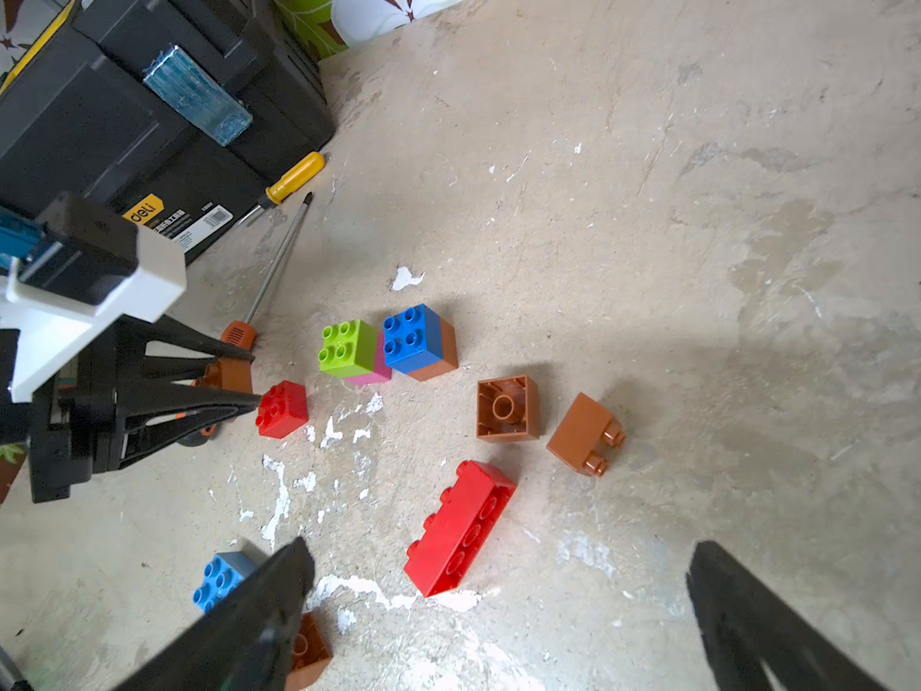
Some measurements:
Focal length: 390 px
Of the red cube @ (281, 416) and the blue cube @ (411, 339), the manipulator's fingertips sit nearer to the blue cube.
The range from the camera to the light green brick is 10.3 inches.
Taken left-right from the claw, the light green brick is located 4.0 inches left.
